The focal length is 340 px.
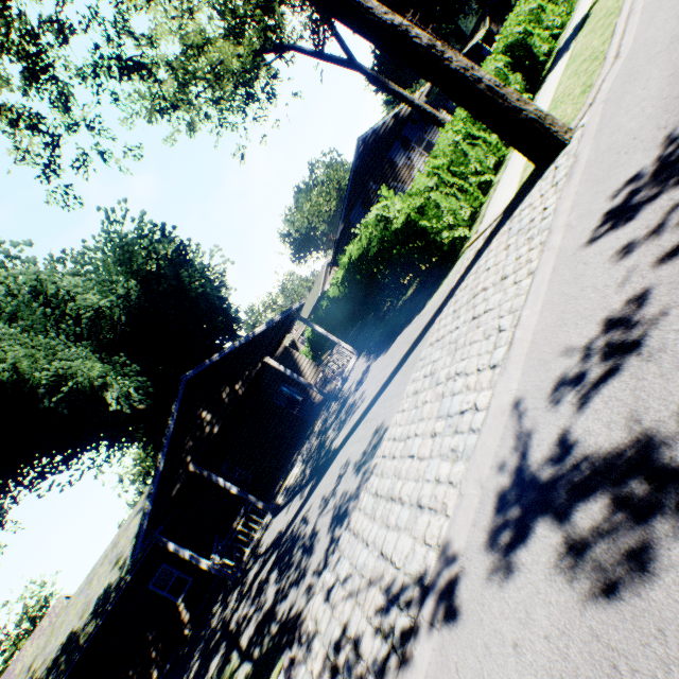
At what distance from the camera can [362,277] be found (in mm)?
14117

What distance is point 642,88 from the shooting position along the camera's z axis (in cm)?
563

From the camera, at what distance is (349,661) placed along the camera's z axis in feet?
13.4

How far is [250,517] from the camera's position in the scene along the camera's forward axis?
1723 centimetres

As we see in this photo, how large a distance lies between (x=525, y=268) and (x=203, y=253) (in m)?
32.5

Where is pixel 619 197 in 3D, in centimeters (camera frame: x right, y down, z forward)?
(370, -187, 449)

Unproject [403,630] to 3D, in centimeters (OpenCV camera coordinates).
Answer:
(68, 309, 360)

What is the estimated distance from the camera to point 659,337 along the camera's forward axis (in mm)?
2873

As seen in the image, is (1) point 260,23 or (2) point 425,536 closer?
(2) point 425,536

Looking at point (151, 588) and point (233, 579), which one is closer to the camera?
point (233, 579)

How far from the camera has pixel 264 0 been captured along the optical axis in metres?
18.0

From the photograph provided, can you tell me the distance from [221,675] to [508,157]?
650 inches

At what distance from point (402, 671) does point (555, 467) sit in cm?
249

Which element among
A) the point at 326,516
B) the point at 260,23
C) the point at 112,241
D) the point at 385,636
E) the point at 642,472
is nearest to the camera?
the point at 642,472

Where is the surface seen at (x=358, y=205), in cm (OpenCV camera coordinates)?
(129, -936, 2367)

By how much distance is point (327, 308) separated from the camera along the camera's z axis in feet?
76.4

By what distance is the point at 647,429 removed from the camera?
8.34 ft

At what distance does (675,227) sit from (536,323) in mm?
1651

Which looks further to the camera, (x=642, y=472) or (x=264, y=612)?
(x=264, y=612)

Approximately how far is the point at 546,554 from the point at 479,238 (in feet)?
26.9

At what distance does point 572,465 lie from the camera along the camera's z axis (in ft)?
9.60

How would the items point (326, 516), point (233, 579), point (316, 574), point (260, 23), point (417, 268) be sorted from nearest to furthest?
point (316, 574)
point (326, 516)
point (417, 268)
point (233, 579)
point (260, 23)

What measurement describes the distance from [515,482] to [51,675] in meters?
20.7
